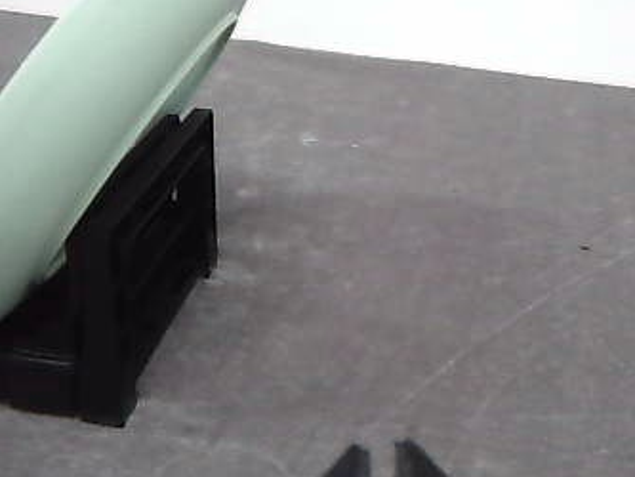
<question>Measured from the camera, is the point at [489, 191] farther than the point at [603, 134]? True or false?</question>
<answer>false</answer>
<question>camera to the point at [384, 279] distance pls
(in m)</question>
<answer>0.405 m</answer>
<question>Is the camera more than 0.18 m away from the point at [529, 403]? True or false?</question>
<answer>true</answer>
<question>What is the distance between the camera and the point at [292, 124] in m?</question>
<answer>0.566 m</answer>
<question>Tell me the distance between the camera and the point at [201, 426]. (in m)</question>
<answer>0.312 m</answer>
